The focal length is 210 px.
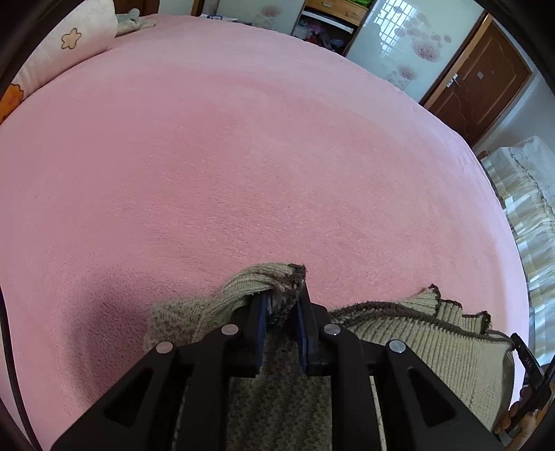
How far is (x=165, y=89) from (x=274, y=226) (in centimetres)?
21.6

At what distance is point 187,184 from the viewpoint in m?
0.132

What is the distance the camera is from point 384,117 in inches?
13.02

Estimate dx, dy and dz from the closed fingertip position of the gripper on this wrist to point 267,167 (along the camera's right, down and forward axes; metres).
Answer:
(-0.006, -0.087, 0.028)

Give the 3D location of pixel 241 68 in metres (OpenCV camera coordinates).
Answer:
(-0.055, -0.266, 0.263)

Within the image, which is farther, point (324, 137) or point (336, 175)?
point (324, 137)

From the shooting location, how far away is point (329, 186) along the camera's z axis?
0.170 metres

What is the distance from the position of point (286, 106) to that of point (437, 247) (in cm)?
23.6

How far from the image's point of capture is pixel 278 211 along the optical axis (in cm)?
14.1

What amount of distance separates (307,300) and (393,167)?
22.1cm

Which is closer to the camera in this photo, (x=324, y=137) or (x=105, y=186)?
(x=105, y=186)

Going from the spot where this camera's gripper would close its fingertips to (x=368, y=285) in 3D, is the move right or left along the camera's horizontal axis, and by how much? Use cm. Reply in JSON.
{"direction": "right", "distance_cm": 6.4}

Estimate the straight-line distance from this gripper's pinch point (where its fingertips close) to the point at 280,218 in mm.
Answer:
47

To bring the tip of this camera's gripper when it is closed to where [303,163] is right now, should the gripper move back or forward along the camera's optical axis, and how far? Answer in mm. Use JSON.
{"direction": "forward", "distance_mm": 43}

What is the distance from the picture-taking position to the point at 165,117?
15.8 cm

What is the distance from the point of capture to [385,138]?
0.890 ft

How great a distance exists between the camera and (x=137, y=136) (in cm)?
13.9

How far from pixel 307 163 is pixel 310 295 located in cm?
11.2

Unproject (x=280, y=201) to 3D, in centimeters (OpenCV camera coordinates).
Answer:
(0.3, -2.4, 14.6)

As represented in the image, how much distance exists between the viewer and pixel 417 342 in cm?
11.2

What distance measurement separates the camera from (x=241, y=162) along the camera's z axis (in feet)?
0.504

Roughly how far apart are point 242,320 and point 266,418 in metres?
0.051

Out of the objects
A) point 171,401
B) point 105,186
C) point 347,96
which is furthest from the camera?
point 347,96

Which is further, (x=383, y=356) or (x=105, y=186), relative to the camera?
(x=105, y=186)

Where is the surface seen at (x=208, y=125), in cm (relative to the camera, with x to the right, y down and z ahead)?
(-6.0, -9.7, 16.6)

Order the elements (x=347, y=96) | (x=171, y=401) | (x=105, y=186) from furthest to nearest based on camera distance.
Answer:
(x=347, y=96), (x=105, y=186), (x=171, y=401)

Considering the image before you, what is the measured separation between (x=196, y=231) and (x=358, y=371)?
10.6 centimetres
